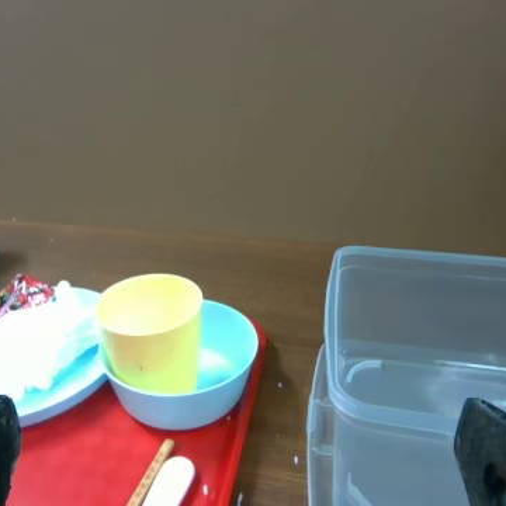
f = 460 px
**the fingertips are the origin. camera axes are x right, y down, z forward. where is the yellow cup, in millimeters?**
(-66, 7, 252)

